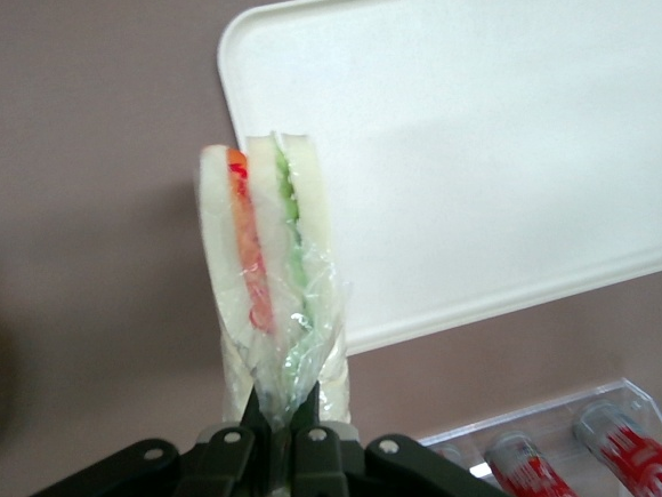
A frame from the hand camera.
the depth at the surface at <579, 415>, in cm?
That's 43.9 cm.

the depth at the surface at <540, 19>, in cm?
That's 32.7 cm.

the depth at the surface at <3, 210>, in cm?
That's 31.3 cm.

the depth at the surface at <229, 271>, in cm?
That's 14.6 cm.

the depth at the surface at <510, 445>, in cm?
That's 42.6 cm.

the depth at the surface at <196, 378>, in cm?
That's 37.0 cm.

